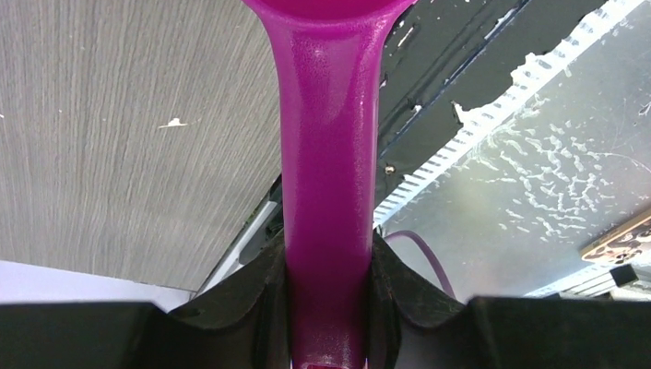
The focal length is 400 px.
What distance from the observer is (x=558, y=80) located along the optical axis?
292mm

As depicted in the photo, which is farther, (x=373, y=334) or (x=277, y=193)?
(x=277, y=193)

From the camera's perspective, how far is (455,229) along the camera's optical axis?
457 mm

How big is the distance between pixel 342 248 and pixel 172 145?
276 millimetres

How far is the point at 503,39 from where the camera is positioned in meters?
0.26

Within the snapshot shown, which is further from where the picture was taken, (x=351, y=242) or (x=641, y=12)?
(x=641, y=12)

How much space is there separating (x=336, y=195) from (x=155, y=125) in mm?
267

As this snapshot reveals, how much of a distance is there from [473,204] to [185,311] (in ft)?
1.30

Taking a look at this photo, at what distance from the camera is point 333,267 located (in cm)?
10.4

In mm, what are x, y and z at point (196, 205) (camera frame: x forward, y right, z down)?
(409, -131, 21)

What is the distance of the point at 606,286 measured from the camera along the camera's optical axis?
1.993 feet

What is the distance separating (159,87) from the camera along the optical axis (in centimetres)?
29.0

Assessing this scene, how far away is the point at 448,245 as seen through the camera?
48.9 cm

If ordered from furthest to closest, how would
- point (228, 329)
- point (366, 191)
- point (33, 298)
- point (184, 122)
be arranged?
point (33, 298) → point (184, 122) → point (366, 191) → point (228, 329)

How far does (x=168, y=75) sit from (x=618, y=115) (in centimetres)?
35.6

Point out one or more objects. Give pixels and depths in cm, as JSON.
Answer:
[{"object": "scoop", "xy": [329, 145], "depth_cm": 9.2}]

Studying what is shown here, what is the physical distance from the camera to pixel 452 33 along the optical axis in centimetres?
26.1

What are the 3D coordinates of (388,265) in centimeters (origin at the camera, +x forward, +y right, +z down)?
(10.1, 1.6, 2.0)
